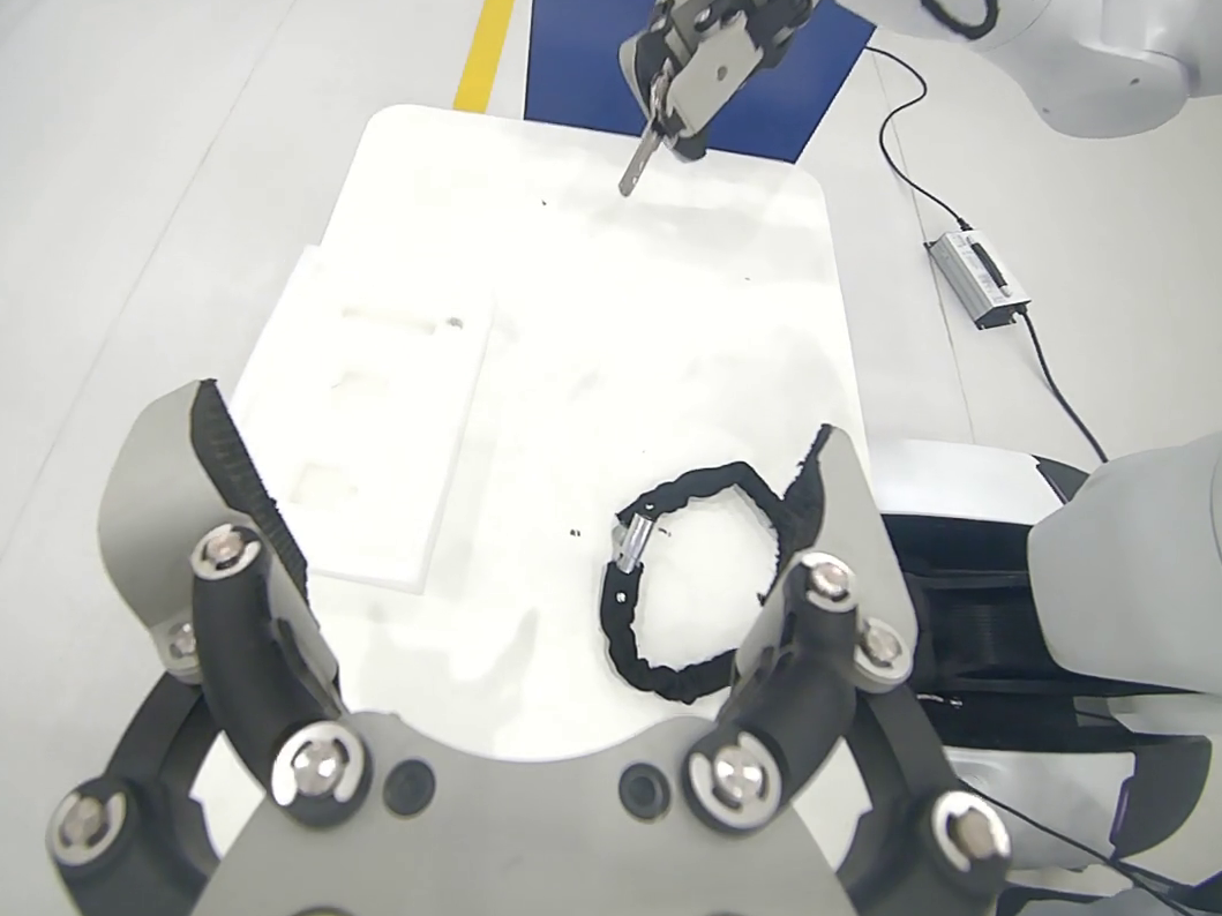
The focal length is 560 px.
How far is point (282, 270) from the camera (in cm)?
131.4
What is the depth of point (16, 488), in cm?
104.4
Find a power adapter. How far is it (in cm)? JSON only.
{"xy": [964, 257], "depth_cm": 143.1}
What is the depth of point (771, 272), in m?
0.639
